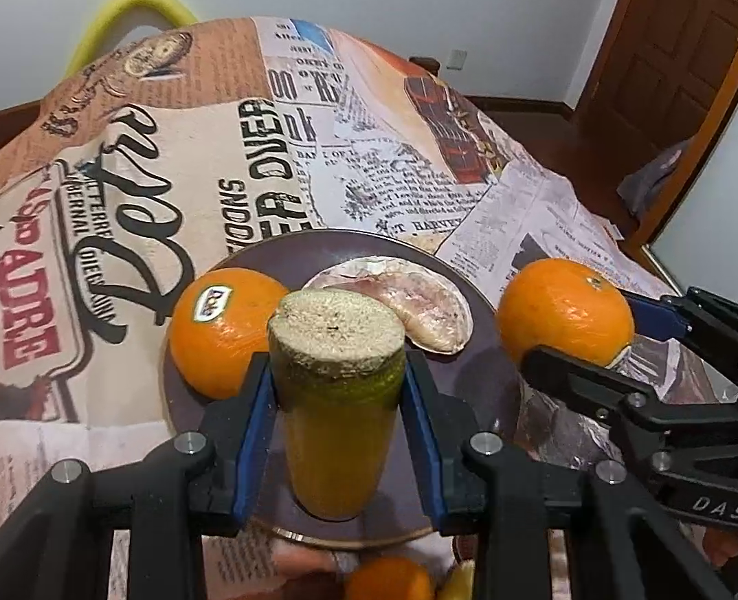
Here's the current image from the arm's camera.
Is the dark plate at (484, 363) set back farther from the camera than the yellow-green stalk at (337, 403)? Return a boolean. true
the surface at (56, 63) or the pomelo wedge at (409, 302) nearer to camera the pomelo wedge at (409, 302)
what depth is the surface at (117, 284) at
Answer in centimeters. Somewhere near 23.6 centimeters.
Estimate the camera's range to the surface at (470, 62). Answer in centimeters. Roughly 161.6 centimeters.
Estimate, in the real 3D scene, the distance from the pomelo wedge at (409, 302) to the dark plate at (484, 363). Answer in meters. Approximately 0.058 meters.
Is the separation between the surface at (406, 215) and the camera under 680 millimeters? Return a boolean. true
